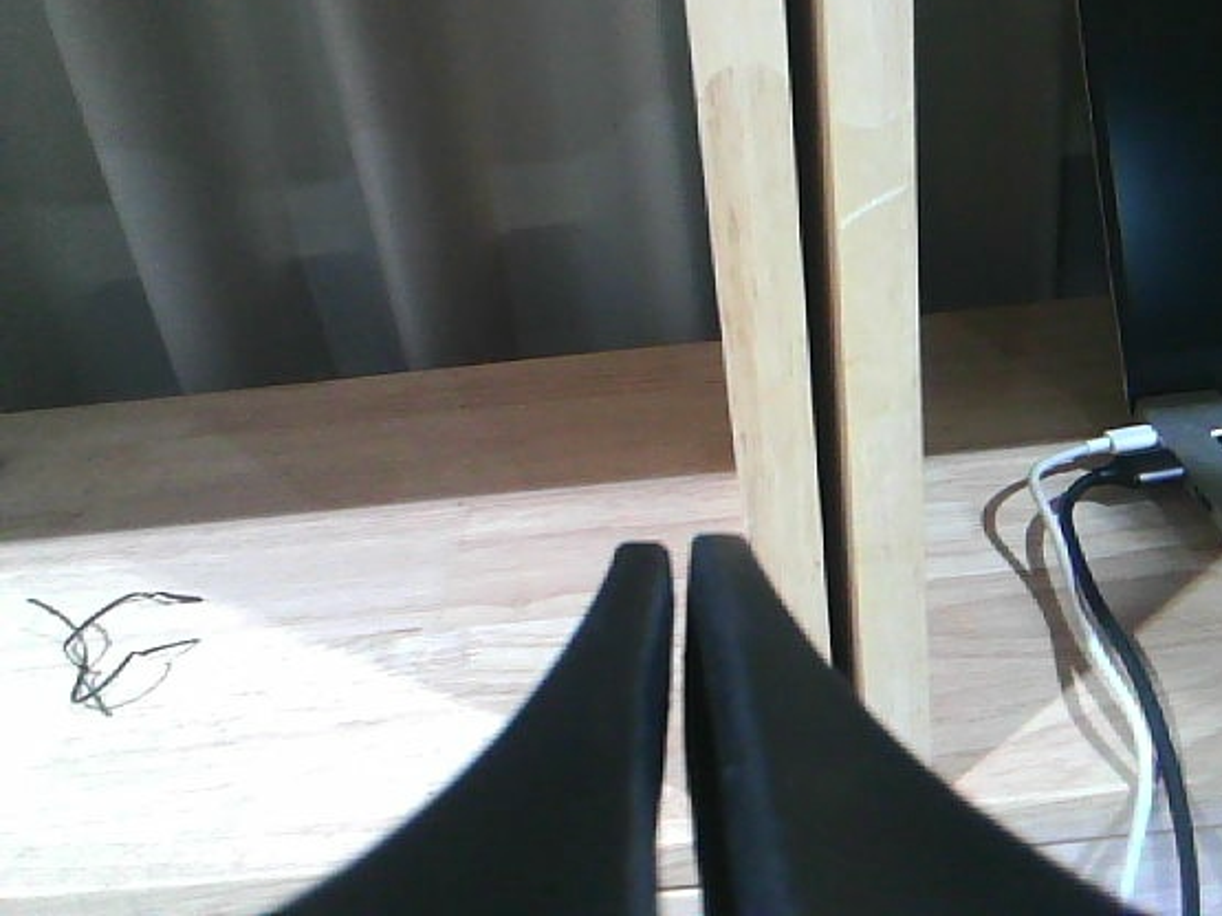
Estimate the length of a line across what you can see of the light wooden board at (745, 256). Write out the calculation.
Actual span ≈ 1.9 cm
Edge pixels: (715, 259), (800, 252)
Span in pixels = sqrt((800 - 715)^2 + (259 - 252)^2) = 85 px
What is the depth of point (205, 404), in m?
0.569
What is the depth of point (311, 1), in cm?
57.4
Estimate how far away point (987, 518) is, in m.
0.403
